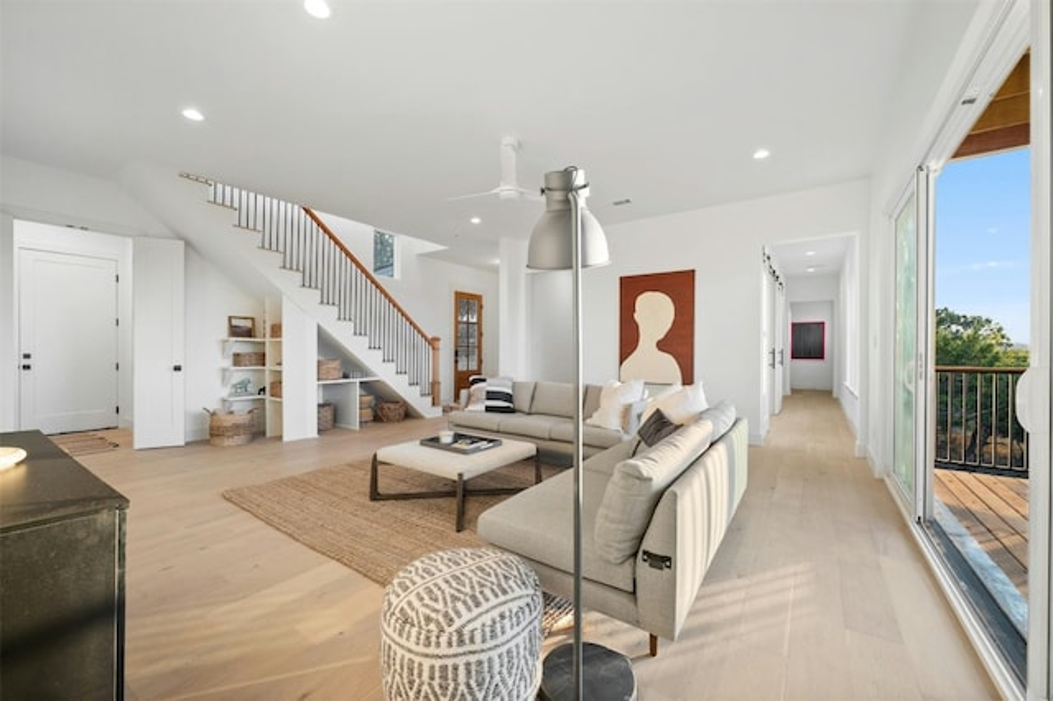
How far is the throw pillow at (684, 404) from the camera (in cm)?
305.1
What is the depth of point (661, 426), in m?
2.859
